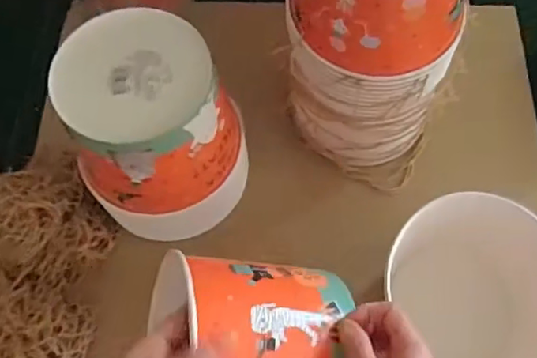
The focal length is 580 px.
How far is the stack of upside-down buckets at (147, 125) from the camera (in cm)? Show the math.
Edges: (96, 17), (204, 233)
True size ≈ 23.5 cm
Size in pixels = sqrt((204 - 96)^2 + (233 - 17)^2) = 241 px
Distance = focal length * true size / size in pixels = 580 * 23.5 / 241 = 56.6 cm
